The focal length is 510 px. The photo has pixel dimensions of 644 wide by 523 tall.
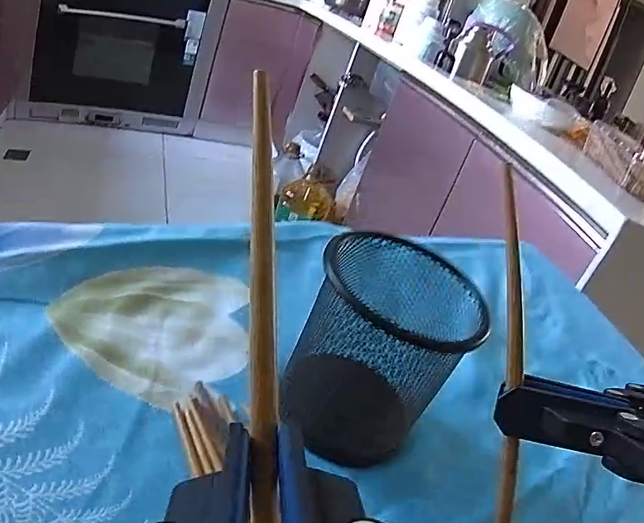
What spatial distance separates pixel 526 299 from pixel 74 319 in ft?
1.386

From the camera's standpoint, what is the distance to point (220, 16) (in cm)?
208.9

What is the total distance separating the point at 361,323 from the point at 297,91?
84.31 inches

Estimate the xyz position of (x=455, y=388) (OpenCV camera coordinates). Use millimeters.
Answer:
(95, 87, 341)

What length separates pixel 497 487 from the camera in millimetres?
277

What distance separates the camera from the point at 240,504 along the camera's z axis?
87 millimetres

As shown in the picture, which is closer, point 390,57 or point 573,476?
point 573,476

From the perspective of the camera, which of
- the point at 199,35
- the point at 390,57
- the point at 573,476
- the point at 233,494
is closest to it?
the point at 233,494

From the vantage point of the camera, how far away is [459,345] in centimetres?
21.2

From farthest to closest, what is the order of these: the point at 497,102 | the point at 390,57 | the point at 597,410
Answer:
1. the point at 390,57
2. the point at 497,102
3. the point at 597,410

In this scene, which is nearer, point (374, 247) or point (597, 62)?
point (374, 247)

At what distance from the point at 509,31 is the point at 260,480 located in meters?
1.722

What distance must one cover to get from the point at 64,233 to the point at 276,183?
151.1 centimetres

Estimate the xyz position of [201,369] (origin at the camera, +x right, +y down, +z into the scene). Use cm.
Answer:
(-6.8, 6.1, 27.8)

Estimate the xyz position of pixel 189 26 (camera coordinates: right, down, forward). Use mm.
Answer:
(-564, -1078, 2079)

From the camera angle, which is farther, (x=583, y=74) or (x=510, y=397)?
(x=583, y=74)

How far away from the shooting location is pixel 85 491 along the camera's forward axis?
0.191 m

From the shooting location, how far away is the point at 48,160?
1.835 meters

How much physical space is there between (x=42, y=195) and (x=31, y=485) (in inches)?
67.93

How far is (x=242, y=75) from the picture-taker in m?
2.299

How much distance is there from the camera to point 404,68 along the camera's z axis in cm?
133.2

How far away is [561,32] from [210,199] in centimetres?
300.5

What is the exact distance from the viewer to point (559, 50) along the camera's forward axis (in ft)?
10.987
